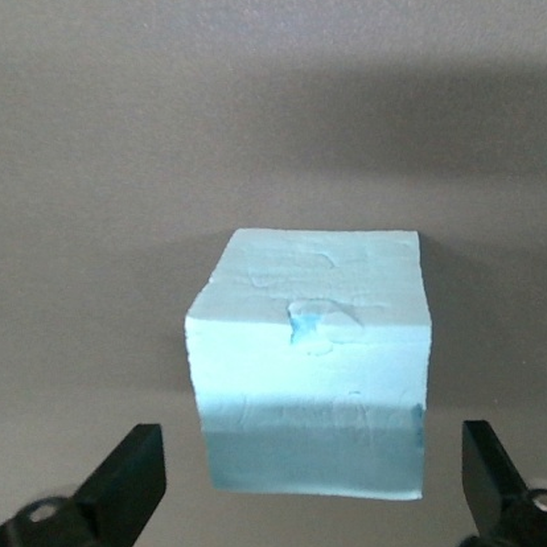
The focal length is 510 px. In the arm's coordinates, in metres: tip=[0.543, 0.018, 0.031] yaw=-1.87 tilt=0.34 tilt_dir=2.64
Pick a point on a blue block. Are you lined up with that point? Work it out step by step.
Blue block: pixel (312, 361)
Going straight down, the gripper lands at: (326, 386)
Error right in the image ≈ 0.004 m
Error up in the image ≈ 0.055 m
Image right, in the arm's axes = (cos(yaw), sin(yaw)) = (cos(-1.87), sin(-1.87)) = (-0.295, -0.956)
Image up, in the arm's axes = (-sin(yaw), cos(yaw)) = (0.956, -0.295)
Move = error right * image right + error up * image up = 0.004 * (-0.295, -0.956) + 0.055 * (0.956, -0.295) = (0.051, -0.020) m
New position = tip + move = (0.543, 0.018) + (0.051, -0.020) = (0.594, -0.002) m
Distance to move = sqrt(0.051^2 + (-0.020)^2) = 0.055 m
Lined up (within 0.02 m)? 0.055 >= 0.02, so no
